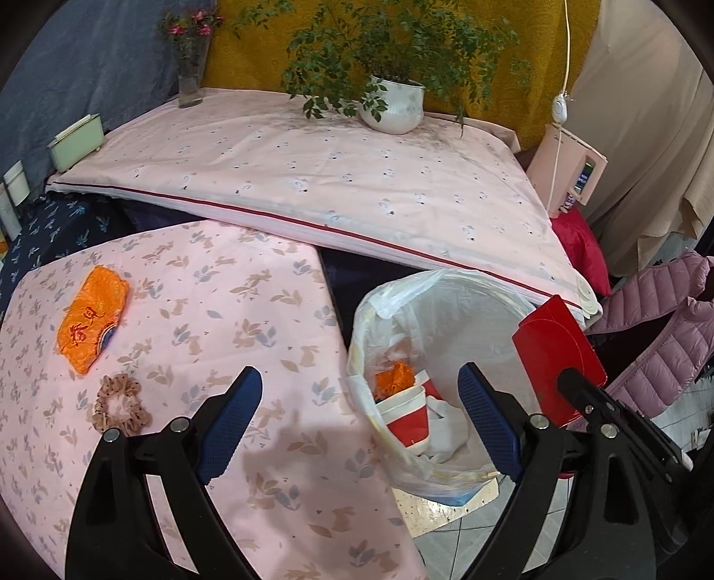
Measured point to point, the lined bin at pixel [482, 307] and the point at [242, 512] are 14.5 inches apart.
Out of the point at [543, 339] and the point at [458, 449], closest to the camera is the point at [543, 339].
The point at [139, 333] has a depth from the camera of 9.3 inches.
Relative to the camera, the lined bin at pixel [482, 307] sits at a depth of 13.9 inches.
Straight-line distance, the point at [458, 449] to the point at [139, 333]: 17.8 inches.
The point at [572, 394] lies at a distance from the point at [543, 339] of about 2.2 inches.
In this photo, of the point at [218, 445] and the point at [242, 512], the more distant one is the point at [242, 512].
